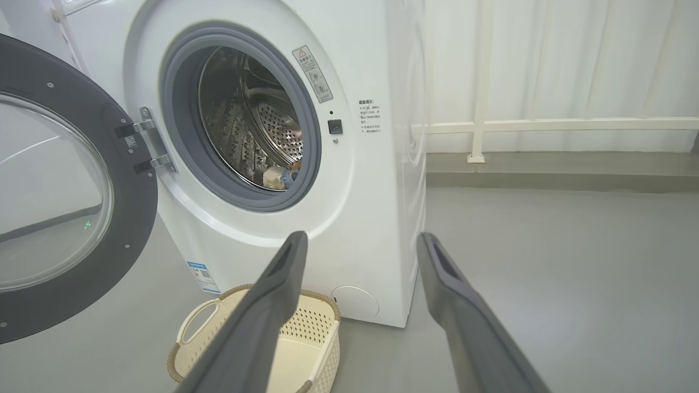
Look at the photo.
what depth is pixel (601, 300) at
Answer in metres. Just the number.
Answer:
0.611
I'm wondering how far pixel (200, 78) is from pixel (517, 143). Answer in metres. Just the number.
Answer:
1.289
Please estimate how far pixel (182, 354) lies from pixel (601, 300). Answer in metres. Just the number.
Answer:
0.919
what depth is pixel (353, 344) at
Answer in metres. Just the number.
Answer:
0.598
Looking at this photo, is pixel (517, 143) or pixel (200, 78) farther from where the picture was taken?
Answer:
pixel (517, 143)
